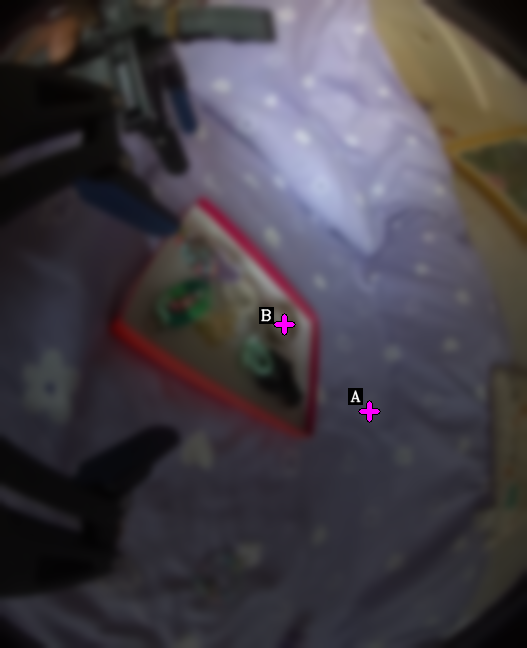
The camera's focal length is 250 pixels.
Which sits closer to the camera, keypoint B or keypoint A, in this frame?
Keypoint B

